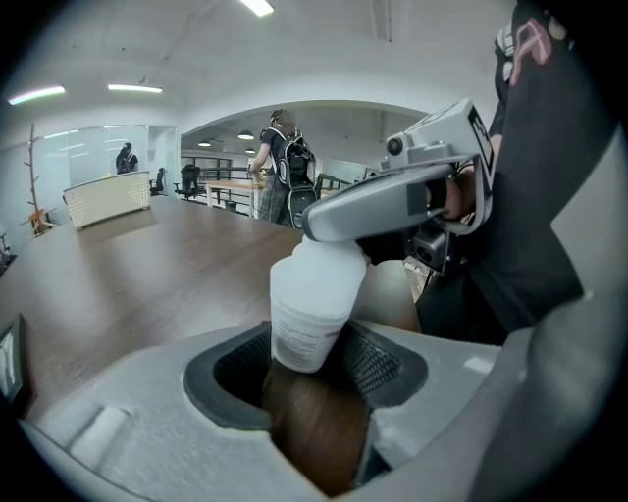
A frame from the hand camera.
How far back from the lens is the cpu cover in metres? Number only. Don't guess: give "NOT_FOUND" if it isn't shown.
NOT_FOUND

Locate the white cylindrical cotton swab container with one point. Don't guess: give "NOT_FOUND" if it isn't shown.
(312,304)

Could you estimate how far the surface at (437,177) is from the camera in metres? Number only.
0.073

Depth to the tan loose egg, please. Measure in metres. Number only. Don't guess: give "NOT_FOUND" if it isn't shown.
NOT_FOUND

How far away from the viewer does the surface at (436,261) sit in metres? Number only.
0.112

